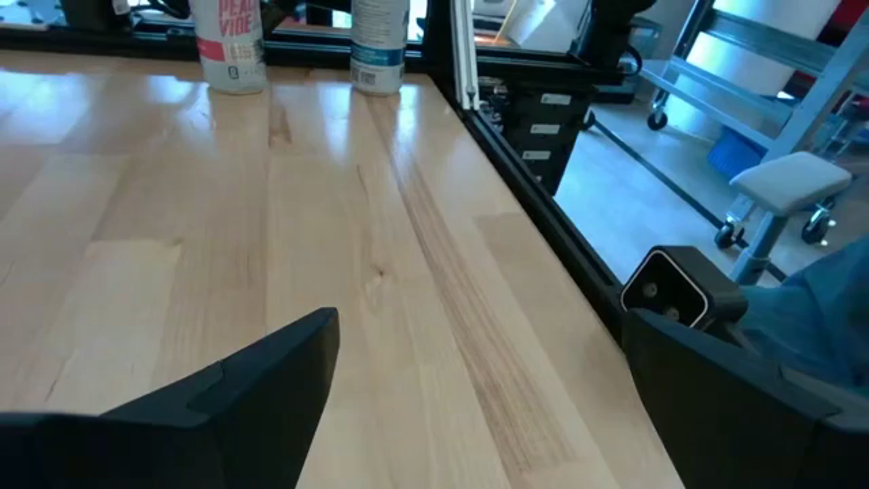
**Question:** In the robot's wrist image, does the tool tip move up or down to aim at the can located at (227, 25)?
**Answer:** It has to go up to point at the can located at (227, 25).

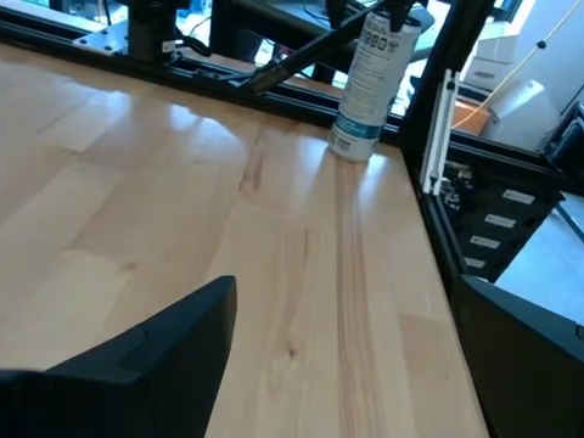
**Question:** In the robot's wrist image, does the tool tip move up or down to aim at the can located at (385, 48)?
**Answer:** It has to go up to point at the can.

